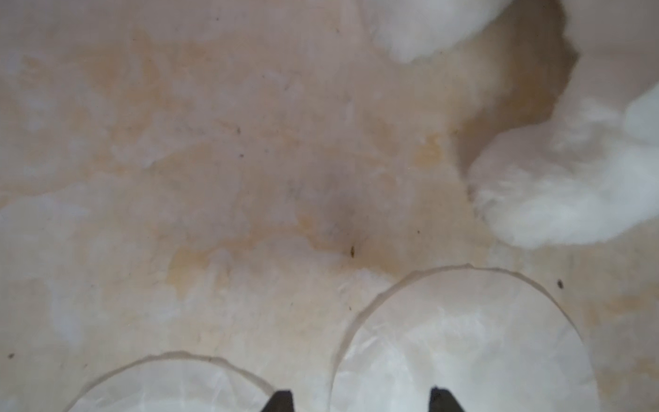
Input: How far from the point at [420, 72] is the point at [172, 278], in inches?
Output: Somewhere around 5.3 in.
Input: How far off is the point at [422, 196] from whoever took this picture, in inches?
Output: Somewhere near 5.4 in.
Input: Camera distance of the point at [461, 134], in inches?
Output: Somewhere near 5.4 in.
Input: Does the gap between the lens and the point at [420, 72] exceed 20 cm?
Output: Nope
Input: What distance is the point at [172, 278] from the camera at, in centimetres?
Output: That's 14.0 cm.
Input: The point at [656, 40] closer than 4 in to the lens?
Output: Yep
